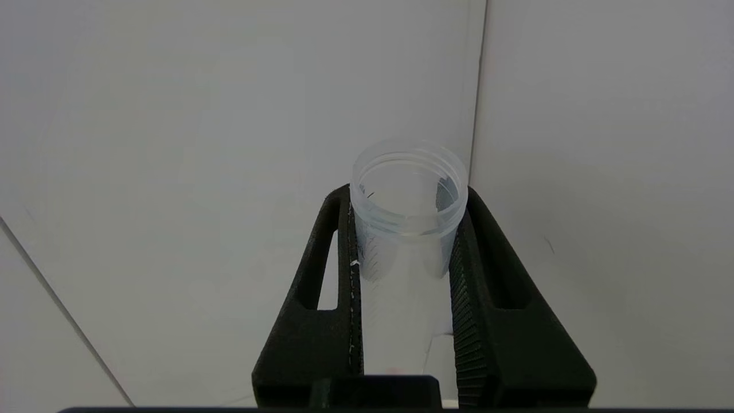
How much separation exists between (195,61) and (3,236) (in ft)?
0.65

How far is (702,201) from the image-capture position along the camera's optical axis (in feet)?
0.63

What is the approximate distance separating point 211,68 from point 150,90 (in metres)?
0.04

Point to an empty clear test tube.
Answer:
(408,207)

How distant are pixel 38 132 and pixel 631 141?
38.1cm

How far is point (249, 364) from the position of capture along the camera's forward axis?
43.0 cm

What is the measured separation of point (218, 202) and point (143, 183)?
2.26 inches

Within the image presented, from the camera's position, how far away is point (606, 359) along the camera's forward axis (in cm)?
27.4

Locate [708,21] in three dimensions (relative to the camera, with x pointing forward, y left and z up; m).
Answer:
(0.173, -0.158, 0.089)

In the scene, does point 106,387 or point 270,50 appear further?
point 106,387

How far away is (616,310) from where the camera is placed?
25.7 cm

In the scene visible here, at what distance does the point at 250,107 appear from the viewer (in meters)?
0.29

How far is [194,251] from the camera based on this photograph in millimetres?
335

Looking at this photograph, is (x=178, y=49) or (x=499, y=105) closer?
(x=178, y=49)

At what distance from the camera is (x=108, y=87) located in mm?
251

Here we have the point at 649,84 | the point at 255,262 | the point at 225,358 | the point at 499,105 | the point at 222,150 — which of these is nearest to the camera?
the point at 649,84

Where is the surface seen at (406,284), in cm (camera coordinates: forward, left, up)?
(15.8, -1.5, -3.1)

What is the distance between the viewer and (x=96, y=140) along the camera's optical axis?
26.5 centimetres
